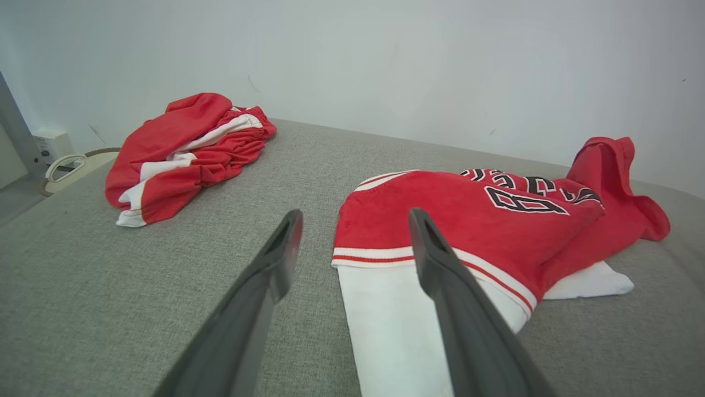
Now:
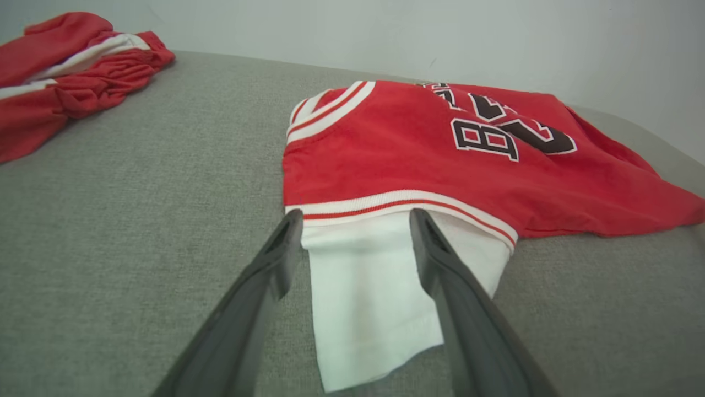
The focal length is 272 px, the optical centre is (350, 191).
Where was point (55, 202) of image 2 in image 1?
[195, 265]
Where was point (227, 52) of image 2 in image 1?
[308, 117]
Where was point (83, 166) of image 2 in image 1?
[215, 234]
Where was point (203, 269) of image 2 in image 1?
[317, 347]
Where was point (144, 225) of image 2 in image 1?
hidden
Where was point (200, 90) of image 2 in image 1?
[301, 164]
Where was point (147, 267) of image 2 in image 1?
[271, 339]
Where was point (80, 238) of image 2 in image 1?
[216, 303]
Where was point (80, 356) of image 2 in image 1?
out of view
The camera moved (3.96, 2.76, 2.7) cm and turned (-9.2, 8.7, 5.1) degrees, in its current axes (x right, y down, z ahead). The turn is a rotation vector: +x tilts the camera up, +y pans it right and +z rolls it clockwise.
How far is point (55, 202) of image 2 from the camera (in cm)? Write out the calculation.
Same point in image 1: (195, 265)
Lens distortion: too large to triangulate
Depth ≈ 15.1 cm
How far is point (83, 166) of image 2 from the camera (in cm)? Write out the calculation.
Same point in image 1: (215, 234)
Lens distortion: too large to triangulate
Depth ≈ 17.1 cm
